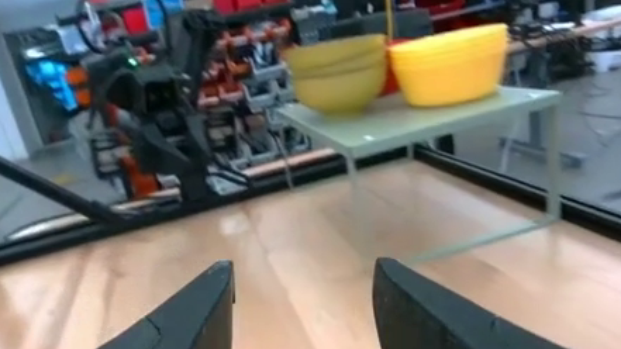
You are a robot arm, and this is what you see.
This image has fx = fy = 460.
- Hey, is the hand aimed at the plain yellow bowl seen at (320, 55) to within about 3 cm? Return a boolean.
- False
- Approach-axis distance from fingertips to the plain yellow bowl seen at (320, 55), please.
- 41.1 cm or so.
